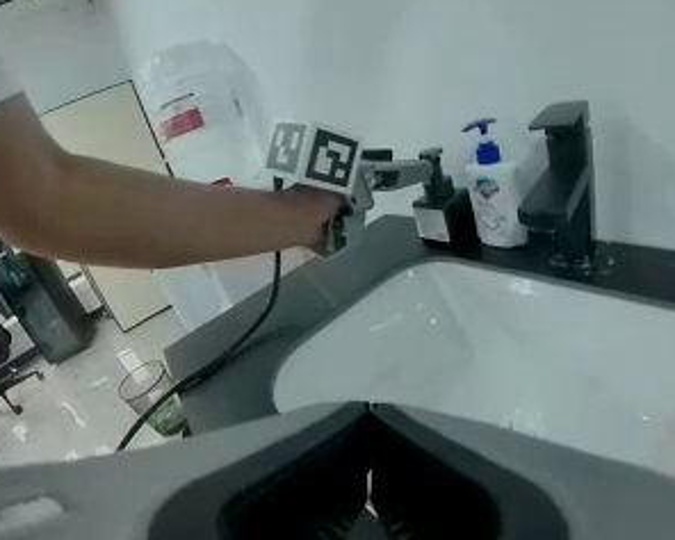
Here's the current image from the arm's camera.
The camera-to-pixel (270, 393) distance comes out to 34.8 centimeters.
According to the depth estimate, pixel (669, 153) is 24.2 centimeters from the camera.
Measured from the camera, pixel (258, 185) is 97.2 centimeters away.
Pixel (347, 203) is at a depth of 38.4 centimeters.
